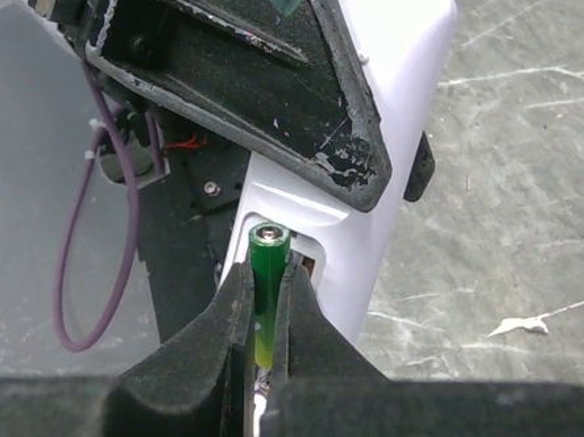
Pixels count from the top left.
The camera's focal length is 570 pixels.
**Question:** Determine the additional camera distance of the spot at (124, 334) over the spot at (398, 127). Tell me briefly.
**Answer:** The gap is 312 millimeters.

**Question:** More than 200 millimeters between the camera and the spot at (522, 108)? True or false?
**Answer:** true

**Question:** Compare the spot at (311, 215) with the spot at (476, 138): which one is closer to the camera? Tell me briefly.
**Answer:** Closer: the spot at (311, 215)

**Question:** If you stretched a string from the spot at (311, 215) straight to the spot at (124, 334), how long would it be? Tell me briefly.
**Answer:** I get 344 millimeters.

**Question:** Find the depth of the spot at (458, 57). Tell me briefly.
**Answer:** It's roughly 439 millimeters from the lens.

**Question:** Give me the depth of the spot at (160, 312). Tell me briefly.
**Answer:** Roughly 443 millimeters from the viewpoint.

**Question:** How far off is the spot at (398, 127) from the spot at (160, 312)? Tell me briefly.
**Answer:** Estimated: 345 millimeters.

